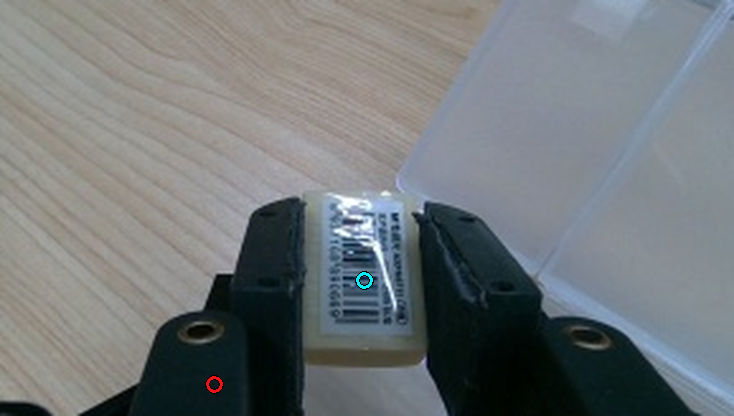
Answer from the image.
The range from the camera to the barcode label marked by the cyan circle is 0.096 m.
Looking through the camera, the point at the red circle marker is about 0.061 m away.
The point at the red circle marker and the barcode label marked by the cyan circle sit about 0.040 m from each other.
